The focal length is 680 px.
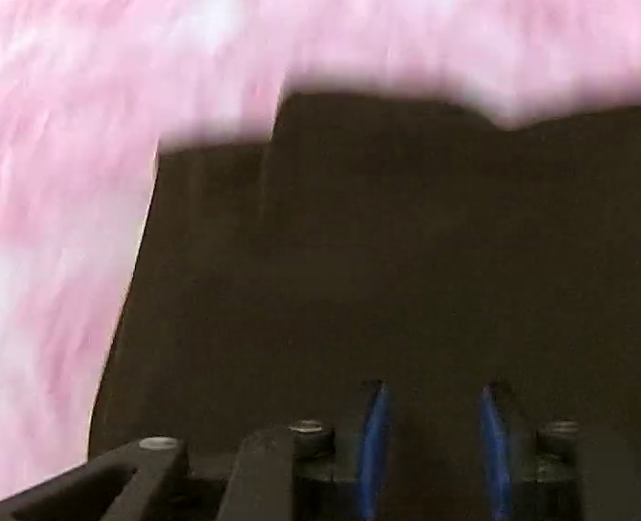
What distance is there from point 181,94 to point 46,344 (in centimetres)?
12.6

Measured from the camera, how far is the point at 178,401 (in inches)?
8.06

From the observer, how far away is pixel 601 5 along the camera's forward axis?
0.951ft

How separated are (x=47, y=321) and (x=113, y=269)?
1.39 inches

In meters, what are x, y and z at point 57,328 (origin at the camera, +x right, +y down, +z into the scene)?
(-0.107, 0.027, 0.259)

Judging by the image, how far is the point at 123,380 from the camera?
0.712 ft

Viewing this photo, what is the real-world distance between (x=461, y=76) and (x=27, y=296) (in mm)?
208

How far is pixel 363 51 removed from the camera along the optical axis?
0.297 m

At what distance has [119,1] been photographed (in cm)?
33.8

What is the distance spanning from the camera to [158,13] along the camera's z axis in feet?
1.078

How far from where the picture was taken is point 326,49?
0.985ft

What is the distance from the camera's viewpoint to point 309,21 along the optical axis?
31.0 cm

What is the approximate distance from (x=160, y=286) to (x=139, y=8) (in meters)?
0.178

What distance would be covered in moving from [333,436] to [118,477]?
0.114ft

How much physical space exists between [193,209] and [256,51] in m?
0.101

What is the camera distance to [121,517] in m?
0.076

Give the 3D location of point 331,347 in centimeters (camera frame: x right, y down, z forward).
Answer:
(0.3, 2.6, 20.2)

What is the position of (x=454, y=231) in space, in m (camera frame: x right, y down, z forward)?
(0.042, -0.009, 0.209)
